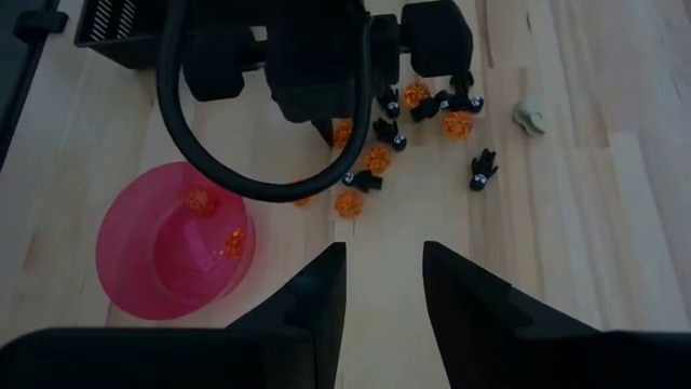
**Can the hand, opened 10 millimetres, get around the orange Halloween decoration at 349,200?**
No.

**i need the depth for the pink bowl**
Looks like 298 millimetres.

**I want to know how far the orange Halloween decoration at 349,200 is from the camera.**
It's about 296 millimetres away.

